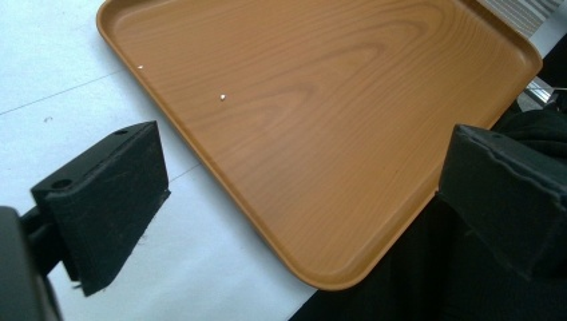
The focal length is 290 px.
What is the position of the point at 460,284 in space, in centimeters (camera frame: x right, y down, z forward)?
(11.4, 7.9, 18.5)

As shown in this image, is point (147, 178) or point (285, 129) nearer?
point (147, 178)

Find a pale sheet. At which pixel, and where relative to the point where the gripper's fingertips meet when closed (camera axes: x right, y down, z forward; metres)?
[60,60], offset (-0.156, -0.063, 0.087)

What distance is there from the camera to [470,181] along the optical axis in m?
0.077

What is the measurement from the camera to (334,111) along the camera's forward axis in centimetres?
23.2

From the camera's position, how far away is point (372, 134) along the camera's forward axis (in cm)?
23.1

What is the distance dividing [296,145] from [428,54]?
18.8cm

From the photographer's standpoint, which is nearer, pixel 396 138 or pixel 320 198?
pixel 320 198

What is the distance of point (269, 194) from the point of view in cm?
18.8

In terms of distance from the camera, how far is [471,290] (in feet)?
0.593

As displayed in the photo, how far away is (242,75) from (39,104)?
132 millimetres

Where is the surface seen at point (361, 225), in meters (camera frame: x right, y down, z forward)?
(0.052, 0.043, 0.195)

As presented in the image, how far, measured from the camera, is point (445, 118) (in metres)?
0.259

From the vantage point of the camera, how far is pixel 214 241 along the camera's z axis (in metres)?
0.169

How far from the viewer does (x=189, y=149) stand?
0.625ft

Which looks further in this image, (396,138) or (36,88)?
(396,138)

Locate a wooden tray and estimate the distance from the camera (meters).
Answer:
(321, 121), 0.225 meters

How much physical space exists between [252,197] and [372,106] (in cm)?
13.1

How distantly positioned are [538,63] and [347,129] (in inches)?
10.46
